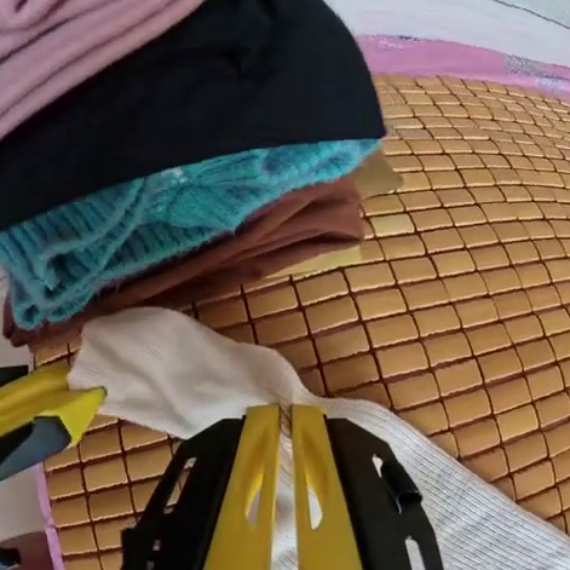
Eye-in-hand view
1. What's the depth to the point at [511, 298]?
about 343 millimetres
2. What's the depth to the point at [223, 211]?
about 247 millimetres
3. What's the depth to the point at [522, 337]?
about 321 millimetres
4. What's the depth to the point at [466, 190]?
about 415 millimetres
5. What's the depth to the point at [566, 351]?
about 313 millimetres
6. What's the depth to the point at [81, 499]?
about 249 millimetres
